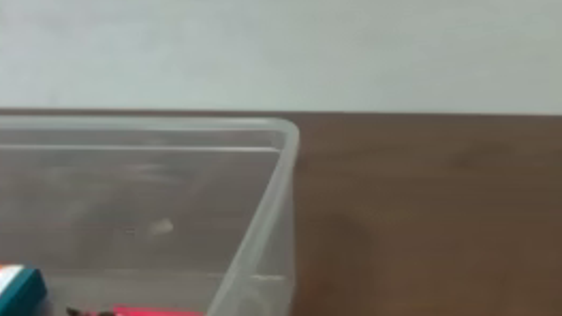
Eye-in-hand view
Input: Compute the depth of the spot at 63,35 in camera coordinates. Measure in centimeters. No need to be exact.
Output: About 66 centimeters.
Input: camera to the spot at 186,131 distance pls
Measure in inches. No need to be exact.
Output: Around 15 inches.
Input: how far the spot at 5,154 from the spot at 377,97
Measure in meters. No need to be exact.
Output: Roughly 0.31 meters in a straight line.
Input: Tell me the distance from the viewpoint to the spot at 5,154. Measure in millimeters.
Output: Looks like 432 millimeters.
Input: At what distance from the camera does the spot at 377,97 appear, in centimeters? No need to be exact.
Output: The camera is 61 centimeters from the spot at 377,97.
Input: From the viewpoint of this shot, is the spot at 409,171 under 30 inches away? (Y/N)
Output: Y
